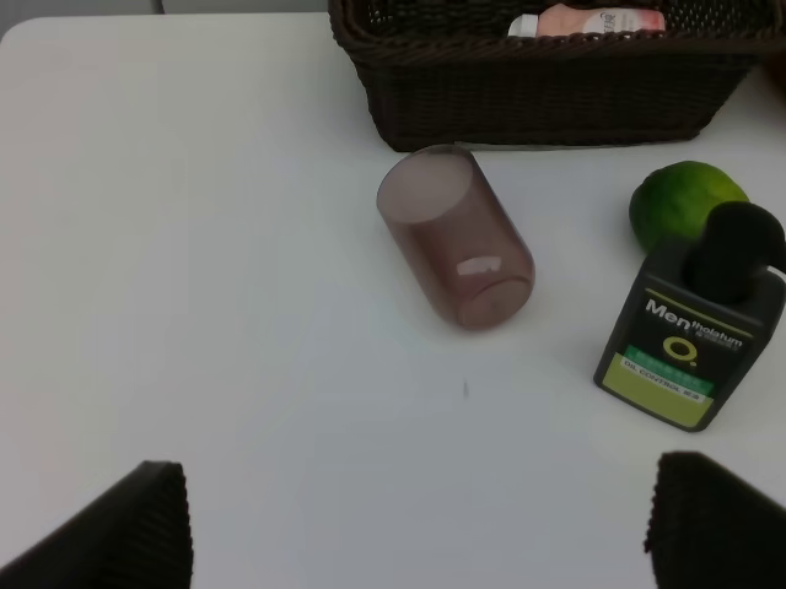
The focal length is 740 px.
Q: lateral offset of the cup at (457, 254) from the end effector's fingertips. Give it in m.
From here, 0.030 metres to the right.
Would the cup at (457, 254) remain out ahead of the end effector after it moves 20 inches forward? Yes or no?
No
